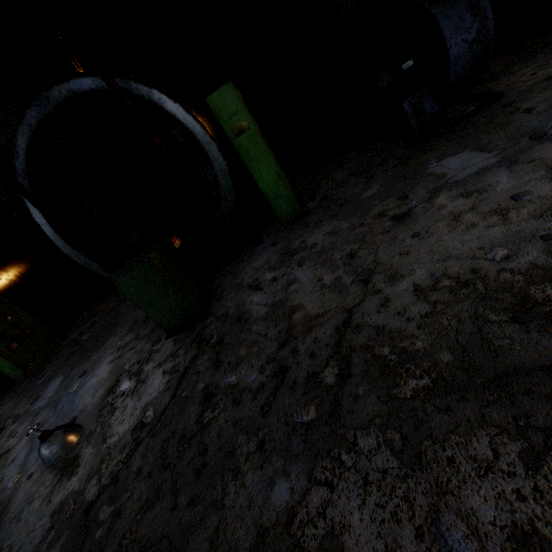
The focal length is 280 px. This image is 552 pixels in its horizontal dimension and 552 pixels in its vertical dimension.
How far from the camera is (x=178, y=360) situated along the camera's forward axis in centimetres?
383

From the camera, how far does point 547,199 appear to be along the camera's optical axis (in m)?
2.53

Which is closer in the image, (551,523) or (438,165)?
(551,523)

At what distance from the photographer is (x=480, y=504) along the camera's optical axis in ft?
4.46

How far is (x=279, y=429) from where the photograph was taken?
223 cm

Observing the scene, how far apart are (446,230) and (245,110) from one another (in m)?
3.35

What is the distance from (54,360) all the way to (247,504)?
23.9 ft

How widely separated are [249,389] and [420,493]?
1.62 m

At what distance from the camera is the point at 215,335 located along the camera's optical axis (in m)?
3.80

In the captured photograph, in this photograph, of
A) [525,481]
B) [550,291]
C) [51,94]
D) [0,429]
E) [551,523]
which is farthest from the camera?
[0,429]

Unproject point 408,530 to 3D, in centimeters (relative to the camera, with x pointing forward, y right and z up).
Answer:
(143, 68, -132)

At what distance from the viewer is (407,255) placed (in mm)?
2957

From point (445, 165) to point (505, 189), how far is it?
1.21 m

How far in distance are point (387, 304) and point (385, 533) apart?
1.65 metres

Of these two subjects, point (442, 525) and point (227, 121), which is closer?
point (442, 525)

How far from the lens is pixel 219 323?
4.00 metres

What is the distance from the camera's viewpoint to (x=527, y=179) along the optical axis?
285 cm

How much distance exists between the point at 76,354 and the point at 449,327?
24.4 ft

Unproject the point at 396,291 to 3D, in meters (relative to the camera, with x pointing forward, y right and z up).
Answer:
(2.67, 1.16, -0.15)

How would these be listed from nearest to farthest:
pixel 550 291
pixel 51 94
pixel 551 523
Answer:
pixel 551 523 < pixel 550 291 < pixel 51 94

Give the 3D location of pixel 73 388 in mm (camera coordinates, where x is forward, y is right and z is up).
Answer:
(4961, -3635, -2023)

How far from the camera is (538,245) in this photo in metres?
2.23

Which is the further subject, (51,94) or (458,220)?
(51,94)
